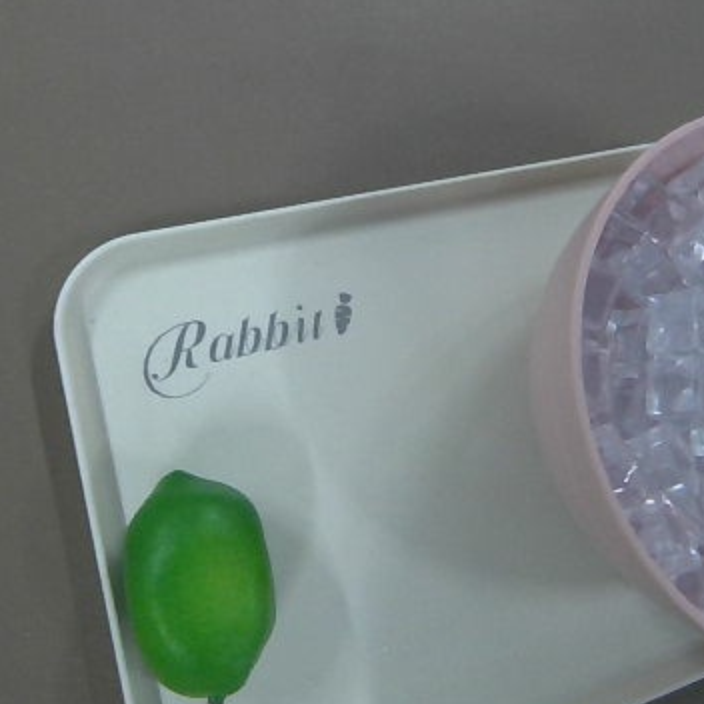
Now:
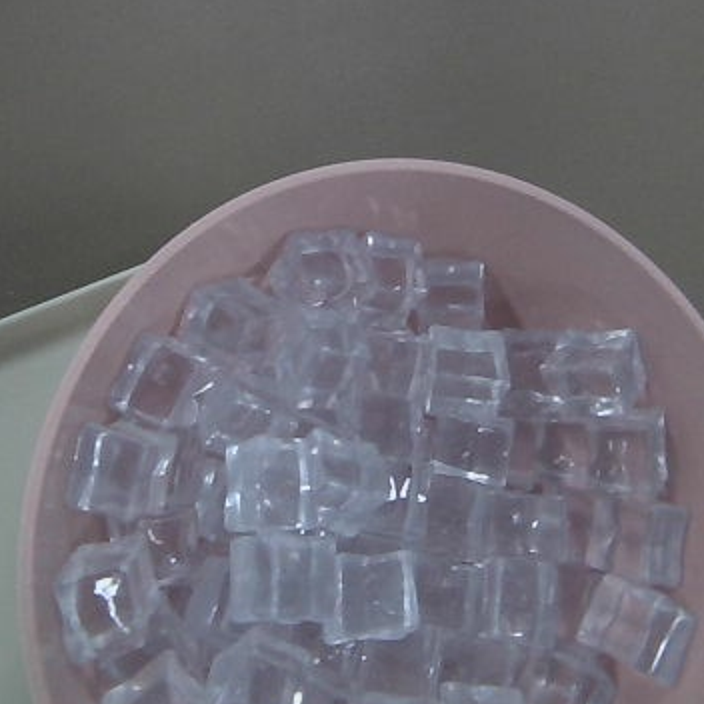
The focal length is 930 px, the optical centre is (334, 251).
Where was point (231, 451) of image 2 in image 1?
[652, 299]
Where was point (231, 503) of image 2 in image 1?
[654, 334]
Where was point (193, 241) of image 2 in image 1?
[681, 135]
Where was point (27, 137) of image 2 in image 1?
[459, 48]
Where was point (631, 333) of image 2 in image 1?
out of view
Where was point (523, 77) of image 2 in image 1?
out of view
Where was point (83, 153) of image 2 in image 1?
[496, 69]
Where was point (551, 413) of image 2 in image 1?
out of view
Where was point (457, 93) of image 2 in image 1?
out of view
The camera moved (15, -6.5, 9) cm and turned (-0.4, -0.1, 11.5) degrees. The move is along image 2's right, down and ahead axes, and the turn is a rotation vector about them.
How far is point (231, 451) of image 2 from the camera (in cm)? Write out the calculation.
Same point in image 1: (652, 299)
Lens distortion: small
Corrected for the turn = (652, 299) rotated by (0.4, 0.1, -11.5) degrees = (656, 228)
Parallax in x = 656 − 231 = 425 px
Pixels from centre = 656 − 334 = 322 px
Depth = (focal length × move right − pixels from centre × move ahead) / parallax = (930 × 15 − 322 × 9) / 425 = (13950 − 2898) / 425 = 11052 / 425 = 26.0 cm
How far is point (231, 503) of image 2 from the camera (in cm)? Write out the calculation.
Same point in image 1: (654, 334)
Lens distortion: small
Corrected for the turn = (654, 334) rotated by (0.4, 0.1, -11.5) degrees = (665, 262)
Parallax in x = 665 − 231 = 434 px
Pixels from centre = 665 − 334 = 331 px
Depth = (focal length × move right − pixels from centre × move ahead) / parallax = (930 × 15 − 331 × 9) / 434 = (13950 − 2979) / 434 = 10971 / 434 = 25.3 cm
